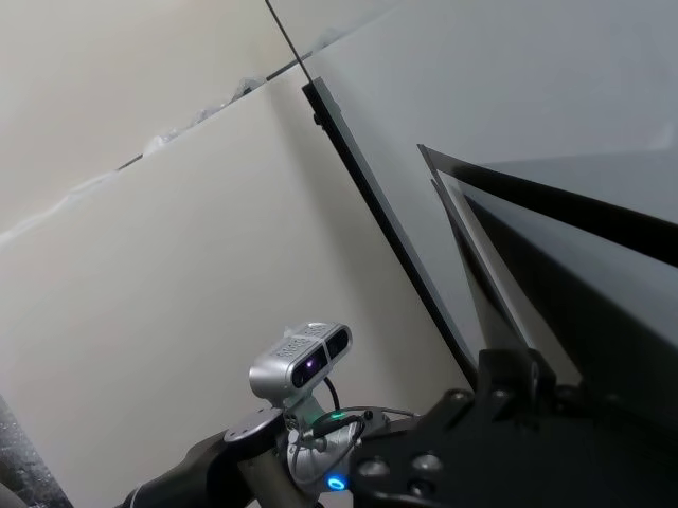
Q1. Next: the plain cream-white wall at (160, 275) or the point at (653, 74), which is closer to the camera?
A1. point at (653, 74)

